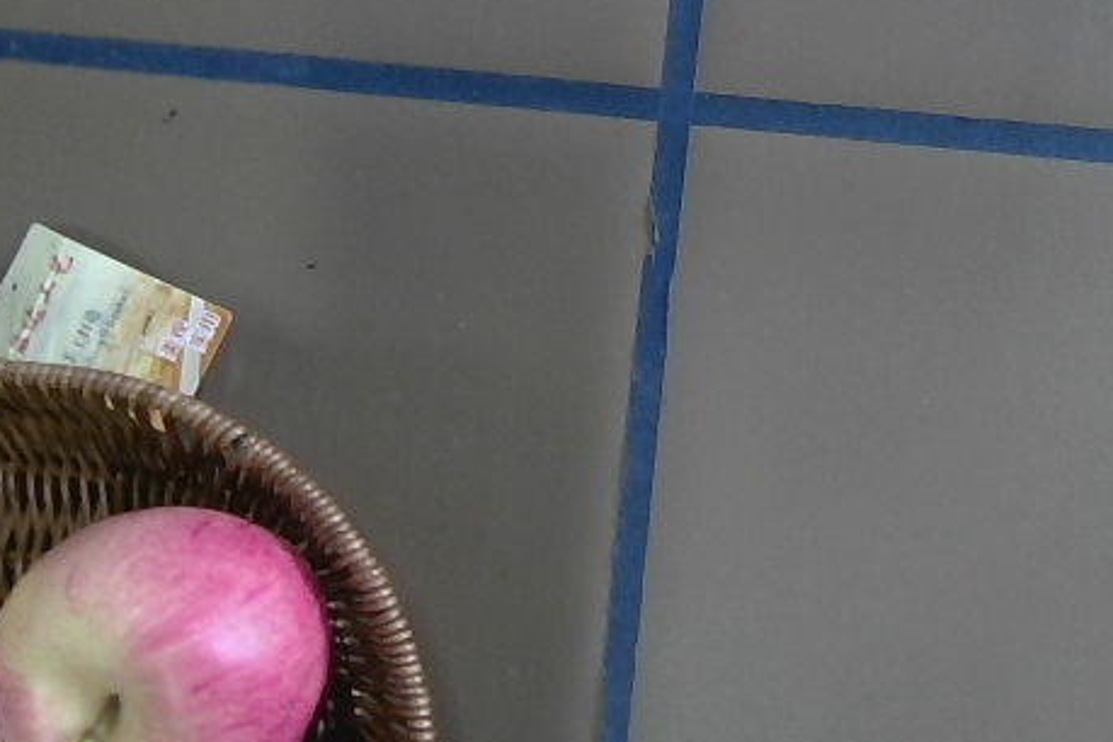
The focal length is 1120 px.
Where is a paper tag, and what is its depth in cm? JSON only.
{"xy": [105, 309], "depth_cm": 35.0}
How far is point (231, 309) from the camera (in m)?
0.356
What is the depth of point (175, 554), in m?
0.285
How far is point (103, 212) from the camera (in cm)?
35.7
